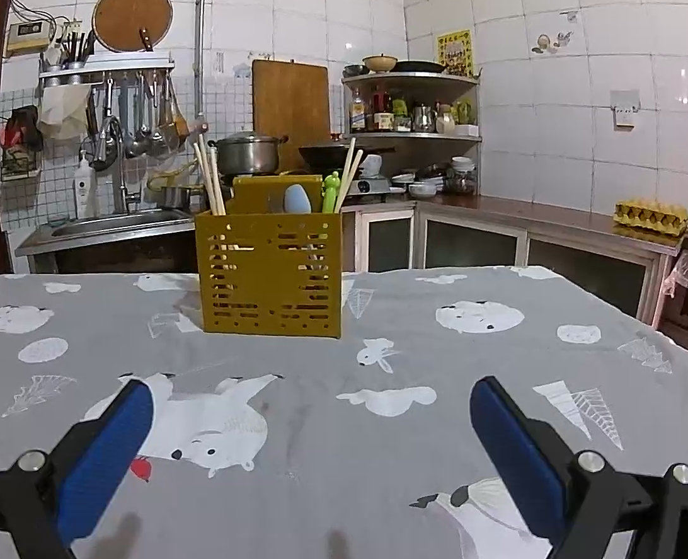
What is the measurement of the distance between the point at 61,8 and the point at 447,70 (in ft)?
6.756

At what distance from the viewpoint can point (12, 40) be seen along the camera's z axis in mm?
912

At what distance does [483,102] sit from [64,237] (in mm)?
2028

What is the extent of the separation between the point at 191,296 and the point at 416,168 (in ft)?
6.634

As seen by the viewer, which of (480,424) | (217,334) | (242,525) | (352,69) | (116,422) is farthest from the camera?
(352,69)

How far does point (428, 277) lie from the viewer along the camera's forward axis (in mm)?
583

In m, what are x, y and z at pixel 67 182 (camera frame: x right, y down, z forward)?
(-1.152, -0.403, 1.288)

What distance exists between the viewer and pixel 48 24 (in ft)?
3.254

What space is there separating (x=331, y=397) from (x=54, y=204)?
1.596 meters

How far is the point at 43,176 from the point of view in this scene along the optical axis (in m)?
1.213

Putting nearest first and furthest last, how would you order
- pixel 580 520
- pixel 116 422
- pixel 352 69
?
pixel 580 520 < pixel 116 422 < pixel 352 69

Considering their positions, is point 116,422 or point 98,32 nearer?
point 116,422

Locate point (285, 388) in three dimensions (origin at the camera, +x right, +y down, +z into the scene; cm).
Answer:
(-4.8, 9.1, 31.2)

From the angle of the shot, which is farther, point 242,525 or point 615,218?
point 615,218

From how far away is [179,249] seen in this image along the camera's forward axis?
1.212 meters

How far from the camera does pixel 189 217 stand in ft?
3.978

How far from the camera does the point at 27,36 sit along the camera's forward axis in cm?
94.8

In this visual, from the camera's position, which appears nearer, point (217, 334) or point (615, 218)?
point (217, 334)

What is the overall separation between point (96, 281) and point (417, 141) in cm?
200.7

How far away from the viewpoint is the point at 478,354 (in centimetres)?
36.5

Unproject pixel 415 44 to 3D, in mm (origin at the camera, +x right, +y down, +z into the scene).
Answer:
(485, -1478, 2115)

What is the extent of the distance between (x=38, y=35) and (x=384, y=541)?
1886mm

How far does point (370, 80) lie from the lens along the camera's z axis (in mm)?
1902
